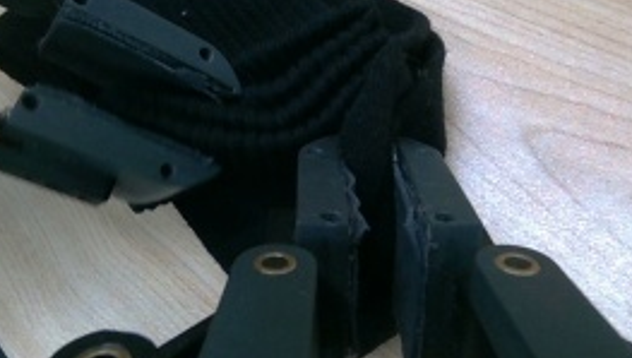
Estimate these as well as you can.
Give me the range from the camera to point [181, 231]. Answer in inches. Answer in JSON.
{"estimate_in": 5.8}
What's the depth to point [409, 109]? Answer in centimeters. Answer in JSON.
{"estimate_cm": 9.8}
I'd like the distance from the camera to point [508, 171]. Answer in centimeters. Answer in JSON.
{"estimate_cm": 12.5}
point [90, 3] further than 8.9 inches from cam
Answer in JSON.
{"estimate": false}
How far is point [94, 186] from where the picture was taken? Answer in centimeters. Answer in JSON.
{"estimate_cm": 10.0}
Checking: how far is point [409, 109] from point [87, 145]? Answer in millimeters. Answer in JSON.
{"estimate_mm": 60}
